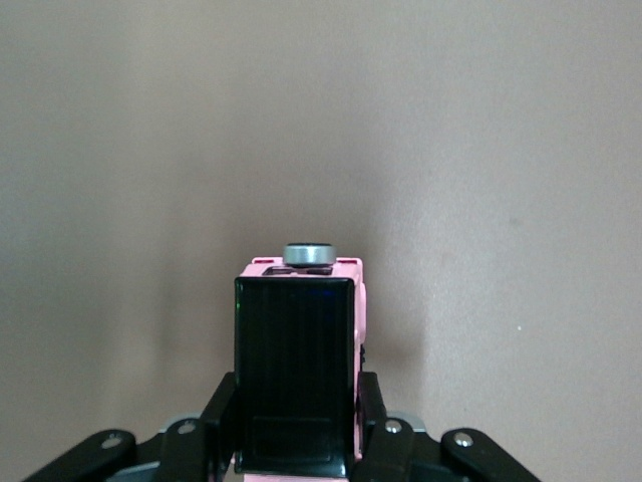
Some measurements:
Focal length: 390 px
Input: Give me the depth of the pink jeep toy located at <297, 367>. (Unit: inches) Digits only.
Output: 5.2
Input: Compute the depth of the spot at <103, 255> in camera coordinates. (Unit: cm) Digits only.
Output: 19.0
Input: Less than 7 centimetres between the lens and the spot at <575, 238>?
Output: No.
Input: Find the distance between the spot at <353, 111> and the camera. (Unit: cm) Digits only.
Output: 18.1
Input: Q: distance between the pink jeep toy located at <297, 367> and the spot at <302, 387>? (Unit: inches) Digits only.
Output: 0.3
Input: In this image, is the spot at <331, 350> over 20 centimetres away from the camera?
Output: No.
